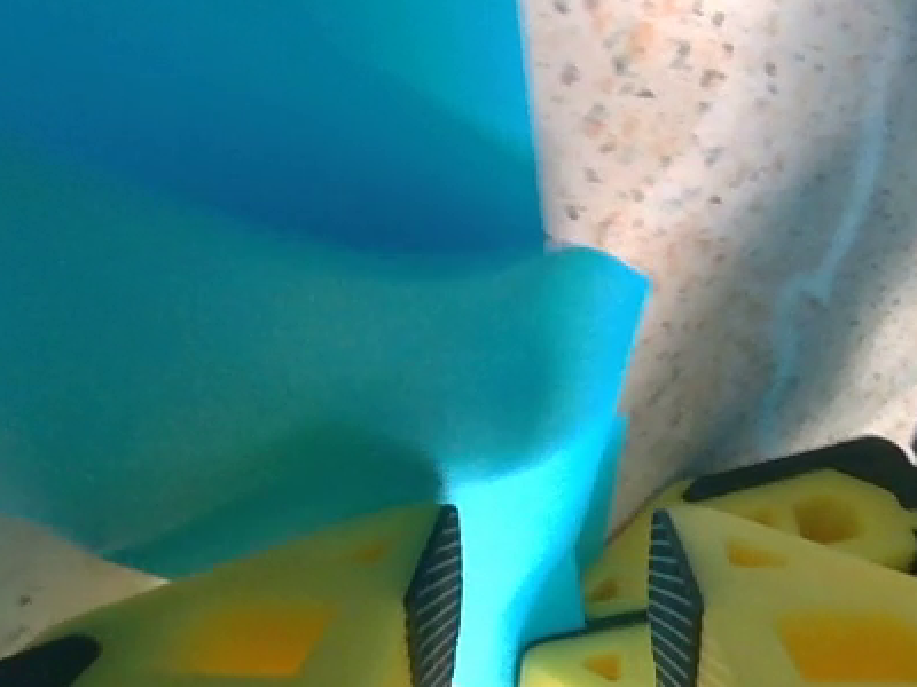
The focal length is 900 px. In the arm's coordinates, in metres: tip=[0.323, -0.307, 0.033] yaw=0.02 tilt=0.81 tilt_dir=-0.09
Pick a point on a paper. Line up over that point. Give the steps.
Paper: at (521, 541)
Spot straight below the gripper: (451, 463)
Offset right in the picture ~ 0.010 m
Offset up in the picture ~ -0.023 m
Picture right, in the arm's axes = (cos(yaw), sin(yaw)) = (cos(0.02), sin(0.02)) = (1.000, 0.020)
Picture up, in the arm's axes = (-sin(yaw), cos(yaw)) = (-0.020, 1.000)
Move = offset right * picture right + offset up * picture up = 0.010 * (1.000, 0.020) + (-0.023) * (-0.020, 1.000) = (0.010, -0.023) m
New position = tip + move = (0.323, -0.307) + (0.010, -0.023) = (0.333, -0.330) m
Distance to move = sqrt(0.010**2 + (-0.023)**2) = 0.025 m
Lined up already (within 0.02 m)? 0.025 >= 0.02, so no
